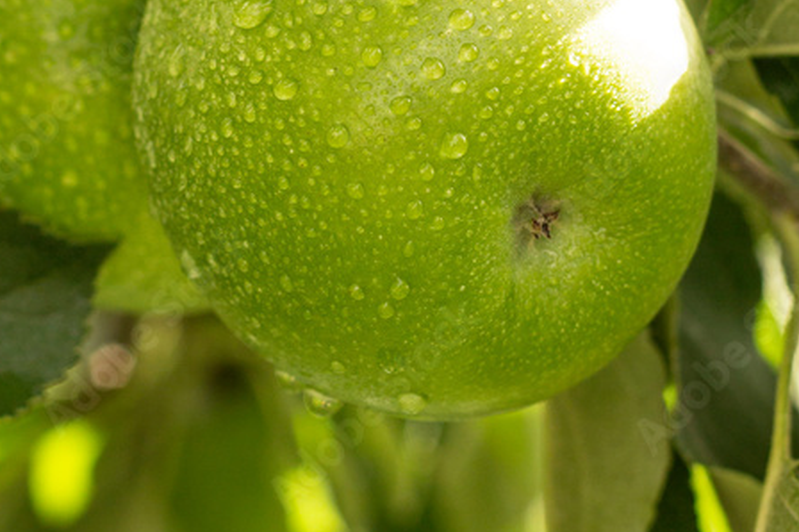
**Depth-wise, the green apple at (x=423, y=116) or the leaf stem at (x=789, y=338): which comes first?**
green apple

